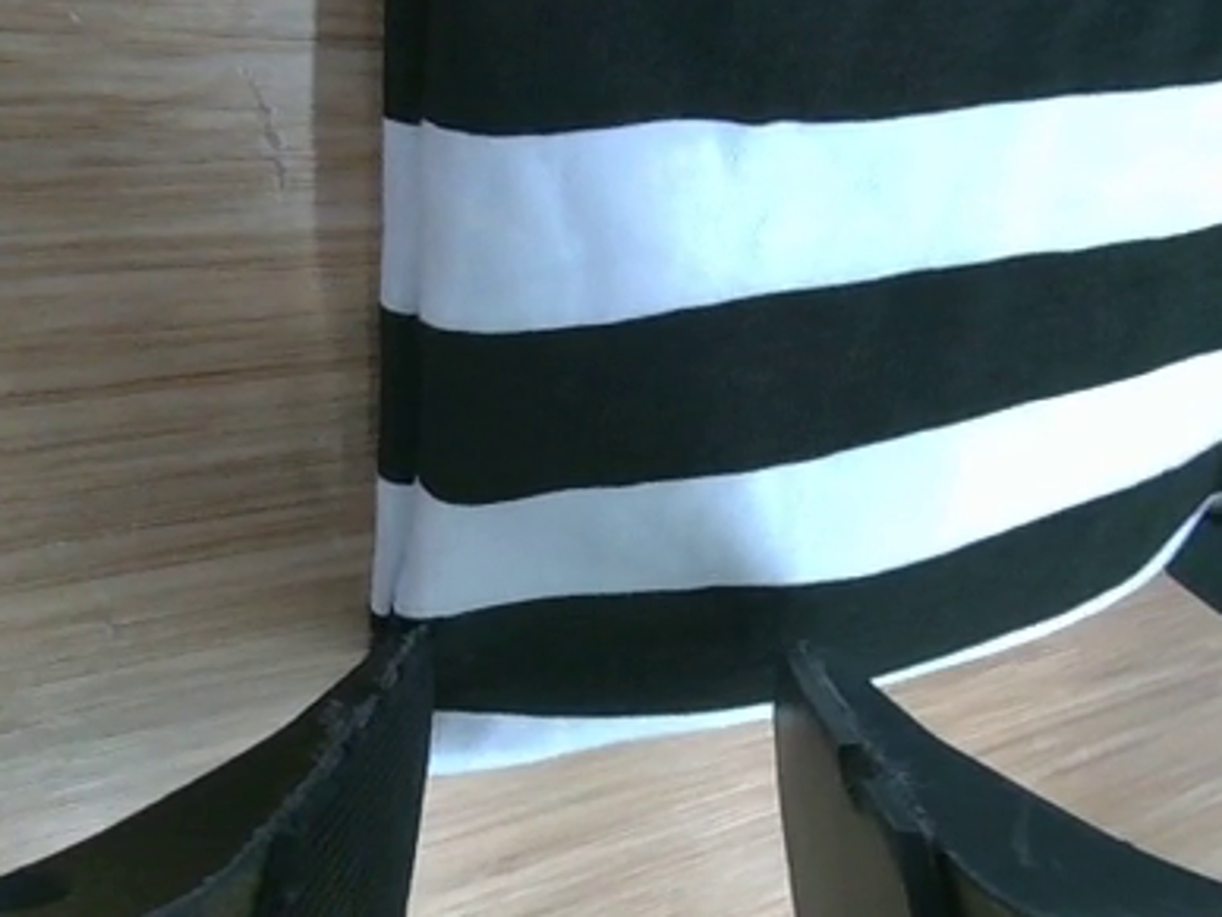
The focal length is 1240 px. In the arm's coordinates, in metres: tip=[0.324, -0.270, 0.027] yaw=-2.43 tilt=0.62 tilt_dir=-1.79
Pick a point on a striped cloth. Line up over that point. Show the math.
Striped cloth: at (918, 140)
Spot straight below the gripper: (587, 637)
Offset right in the picture ≈ 0.038 m
Offset up in the picture ≈ 0.058 m
Picture right, in the arm's axes = (cos(yaw), sin(yaw)) = (cos(-2.43), sin(-2.43)) = (-0.757, -0.653)
Picture up, in the arm's axes = (-sin(yaw), cos(yaw)) = (0.653, -0.757)
Move = offset right * picture right + offset up * picture up = 0.038 * (-0.757, -0.653) + 0.058 * (0.653, -0.757) = (0.009, -0.069) m
Target = tip + move = (0.324, -0.270) + (0.009, -0.069) = (0.333, -0.339) m
Distance to move = sqrt(0.009^2 + (-0.069)^2) = 0.070 m
Lined up before the move (within 0.02 m)? 0.070 >= 0.02, so no
